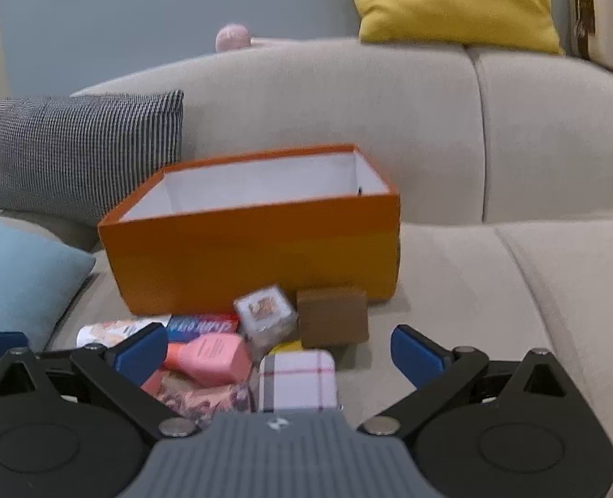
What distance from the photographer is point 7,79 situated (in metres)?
0.734

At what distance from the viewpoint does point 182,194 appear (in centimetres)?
53.8

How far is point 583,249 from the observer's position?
424 millimetres

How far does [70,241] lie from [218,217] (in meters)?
0.478

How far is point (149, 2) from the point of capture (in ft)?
2.192

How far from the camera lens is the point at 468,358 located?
8.7cm

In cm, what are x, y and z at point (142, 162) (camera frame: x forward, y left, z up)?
(52.6, 26.8, 14.3)

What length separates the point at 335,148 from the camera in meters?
0.512

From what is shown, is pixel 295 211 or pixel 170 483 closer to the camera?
pixel 170 483

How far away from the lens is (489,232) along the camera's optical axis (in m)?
0.486

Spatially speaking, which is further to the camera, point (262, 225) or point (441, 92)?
point (441, 92)

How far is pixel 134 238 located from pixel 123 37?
74.2cm

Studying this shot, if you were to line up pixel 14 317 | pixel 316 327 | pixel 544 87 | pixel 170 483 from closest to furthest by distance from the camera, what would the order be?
pixel 170 483 < pixel 316 327 < pixel 14 317 < pixel 544 87

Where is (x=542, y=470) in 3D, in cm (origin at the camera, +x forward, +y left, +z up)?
(3.9, -4.0, -3.7)

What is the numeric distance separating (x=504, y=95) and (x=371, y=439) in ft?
2.002

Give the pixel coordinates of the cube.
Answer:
(266, 315)

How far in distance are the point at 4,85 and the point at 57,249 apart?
2.762 feet

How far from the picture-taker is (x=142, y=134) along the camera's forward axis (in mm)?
513

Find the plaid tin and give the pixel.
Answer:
(298, 380)
